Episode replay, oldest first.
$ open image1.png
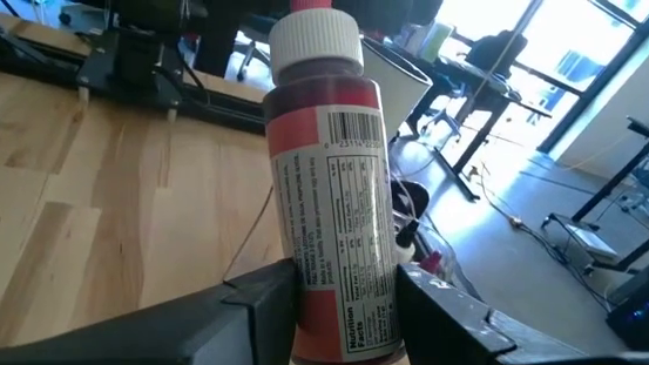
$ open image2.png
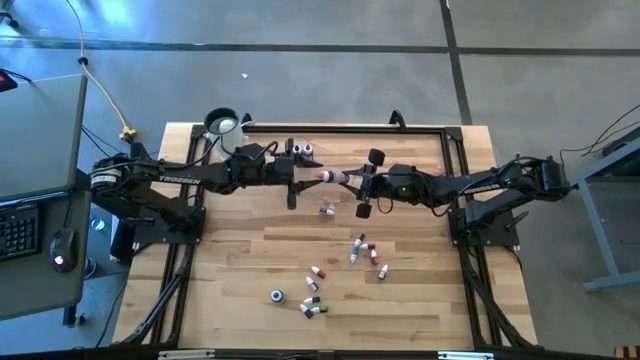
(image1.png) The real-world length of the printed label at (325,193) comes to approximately 64 mm.
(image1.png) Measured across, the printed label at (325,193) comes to 29 mm.
